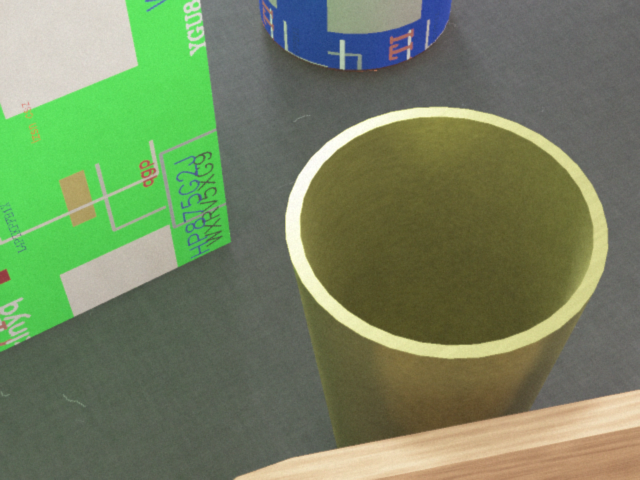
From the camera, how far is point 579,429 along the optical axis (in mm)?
219

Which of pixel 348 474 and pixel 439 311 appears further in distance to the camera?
pixel 439 311

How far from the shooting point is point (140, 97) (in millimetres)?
289

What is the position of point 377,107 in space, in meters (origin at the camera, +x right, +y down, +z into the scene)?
(0.021, -0.048, 0.394)

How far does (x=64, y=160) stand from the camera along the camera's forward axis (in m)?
0.290

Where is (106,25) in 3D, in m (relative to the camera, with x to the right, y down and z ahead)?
(-0.052, -0.053, 0.266)

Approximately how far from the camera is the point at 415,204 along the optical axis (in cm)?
27.8

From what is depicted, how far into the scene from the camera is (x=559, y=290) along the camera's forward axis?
257 mm

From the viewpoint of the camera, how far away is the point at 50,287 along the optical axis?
323 millimetres

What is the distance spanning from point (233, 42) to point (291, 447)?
17.4 cm

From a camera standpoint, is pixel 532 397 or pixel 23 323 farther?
pixel 23 323

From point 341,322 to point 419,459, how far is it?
31 mm

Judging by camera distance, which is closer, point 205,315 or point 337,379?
point 337,379

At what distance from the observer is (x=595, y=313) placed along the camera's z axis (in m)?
0.338

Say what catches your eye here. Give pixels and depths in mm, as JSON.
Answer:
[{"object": "cup", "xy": [440, 268], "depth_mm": 294}]

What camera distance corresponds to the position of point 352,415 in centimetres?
26.1

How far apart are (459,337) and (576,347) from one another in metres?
0.043

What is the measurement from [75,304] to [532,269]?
0.472 ft
